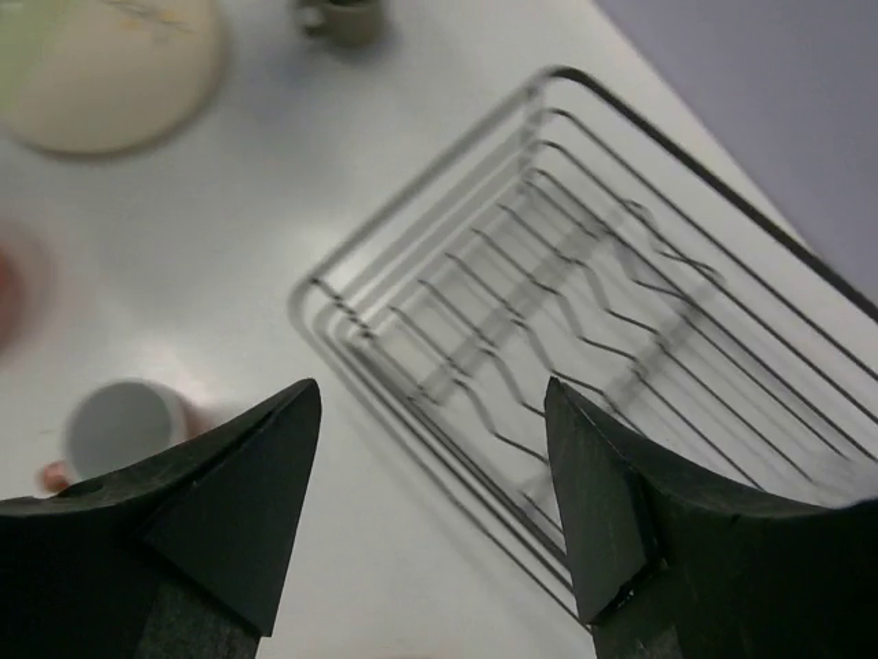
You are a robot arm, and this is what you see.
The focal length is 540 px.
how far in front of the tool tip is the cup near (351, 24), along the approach Approx. 0.407m.
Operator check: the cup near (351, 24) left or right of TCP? Should be left.
